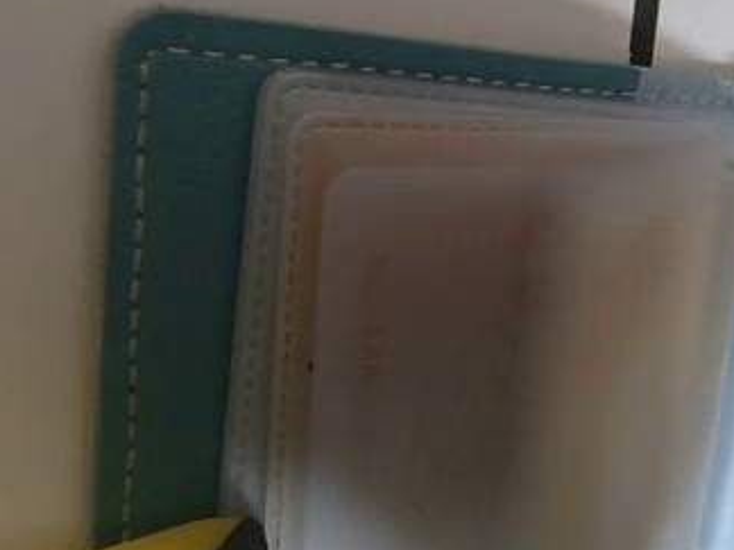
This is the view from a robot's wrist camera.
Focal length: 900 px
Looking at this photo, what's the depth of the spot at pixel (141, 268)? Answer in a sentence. Its depth is about 9.0 cm.
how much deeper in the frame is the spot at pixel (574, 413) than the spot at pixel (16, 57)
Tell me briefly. Close to 2.7 cm.
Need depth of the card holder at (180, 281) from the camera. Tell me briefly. Somewhere near 9.1 cm.
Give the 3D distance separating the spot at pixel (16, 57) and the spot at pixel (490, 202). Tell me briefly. Approximately 4.7 cm.
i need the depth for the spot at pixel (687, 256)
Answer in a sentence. The depth is 11.0 cm.
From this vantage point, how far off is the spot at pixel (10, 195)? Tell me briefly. Around 8.4 cm.
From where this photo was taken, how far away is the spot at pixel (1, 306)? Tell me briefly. About 8.7 cm from the camera.
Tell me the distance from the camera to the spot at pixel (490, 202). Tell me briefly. Somewhere near 9.7 cm.
